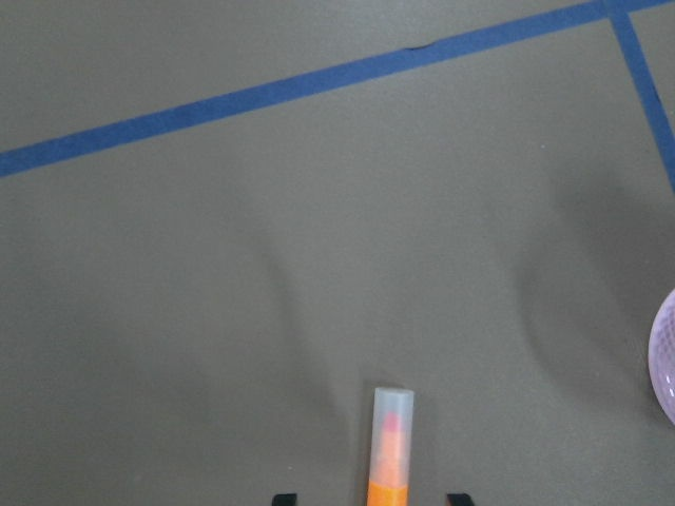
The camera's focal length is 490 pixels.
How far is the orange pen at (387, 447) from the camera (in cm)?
19.3
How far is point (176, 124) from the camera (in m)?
0.21
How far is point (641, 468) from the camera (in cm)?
20.9
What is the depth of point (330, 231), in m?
0.21
